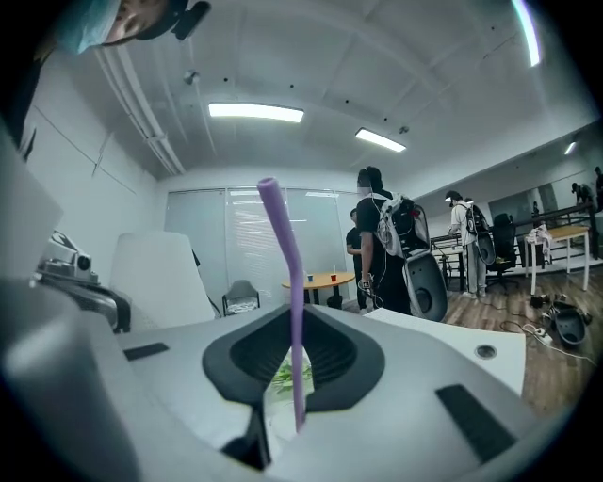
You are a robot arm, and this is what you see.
(1) Find the depth of the spot at (315,294).
A) 216 centimeters
B) 410 centimeters
C) 60 centimeters
D) 114 centimeters
Solution: A) 216 centimeters
(2) How far do you reckon the spot at (412,144) is from the spot at (213,158)?
A) 495 centimeters
B) 1082 centimeters
C) 2366 centimeters
Solution: A) 495 centimeters
(3) how far away is the spot at (236,232) from the camera in this shot
A) 106 centimeters
B) 226 centimeters
Solution: B) 226 centimeters
(4) The spot at (315,294) to the spot at (236,232), how far?
A) 163 centimeters
B) 247 centimeters
Solution: A) 163 centimeters
(5) Check: the spot at (246,184) nearer than 100 centimeters to camera?
A) Yes
B) No
Solution: B) No
(6) depth from camera for the spot at (214,188)
A) 926 centimeters
B) 456 centimeters
C) 225 centimeters
D) 111 centimeters
Solution: C) 225 centimeters
(7) Do you think the spot at (207,191) or the spot at (412,144) is closer to the camera?
A) the spot at (207,191)
B) the spot at (412,144)
Solution: A) the spot at (207,191)
(8) How far away does the spot at (213,158) sit from the point where this was shot?
A) 231 centimeters
B) 507 centimeters
Solution: A) 231 centimeters
